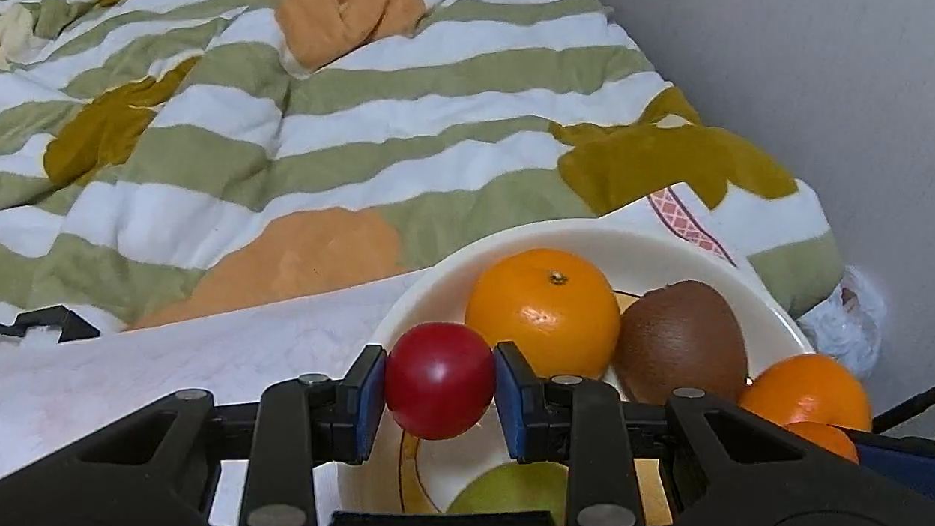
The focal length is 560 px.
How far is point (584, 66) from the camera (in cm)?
66.4
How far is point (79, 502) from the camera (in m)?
0.057
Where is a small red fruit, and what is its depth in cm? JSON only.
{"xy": [440, 390], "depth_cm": 13.5}
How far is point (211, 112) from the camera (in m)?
0.517
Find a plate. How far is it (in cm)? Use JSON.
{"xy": [658, 246], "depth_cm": 23.2}
